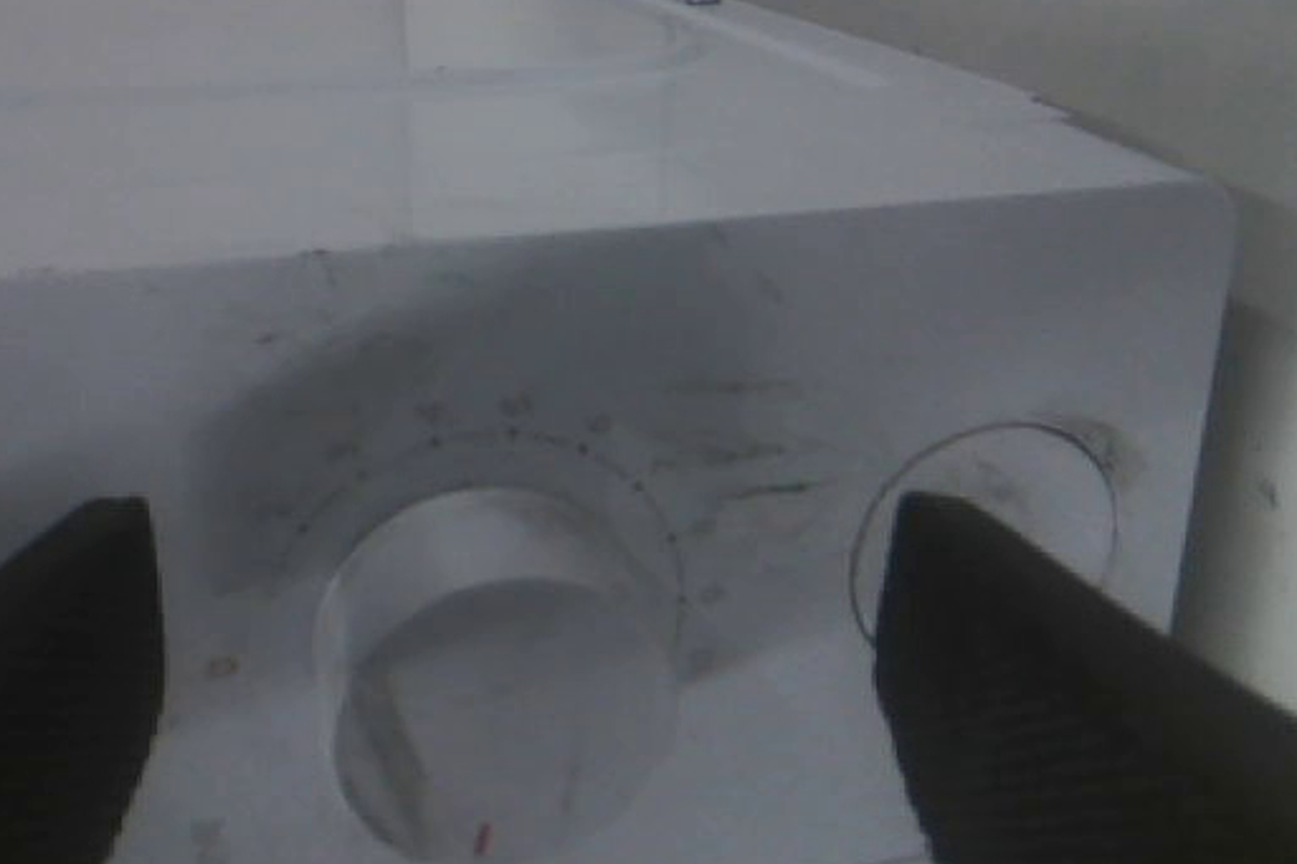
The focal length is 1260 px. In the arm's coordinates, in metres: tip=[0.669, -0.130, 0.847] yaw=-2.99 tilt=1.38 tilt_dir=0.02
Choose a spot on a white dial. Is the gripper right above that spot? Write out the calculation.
White dial: at (500, 649)
Going straight down, the gripper lands at: (515, 588)
Error right in the picture: about -0.004 m
Error up in the picture: about -0.008 m
Picture right, in the arm's axes = (cos(yaw), sin(yaw)) = (cos(-2.99), sin(-2.99)) = (-0.989, -0.151)
Picture up, in the arm's axes = (-sin(yaw), cos(yaw)) = (0.151, -0.989)
Move = error right * picture right + error up * picture up = -0.004 * (-0.989, -0.151) + (-0.008) * (0.151, -0.989) = (0.003, 0.009) m
New position = tip + move = (0.669, -0.130) + (0.003, 0.009) = (0.672, -0.121) m
Length of the move = sqrt(0.003^2 + 0.009^2) = 0.009 m
Lined up (within 0.02 m)? 0.009 < 0.02, so yes
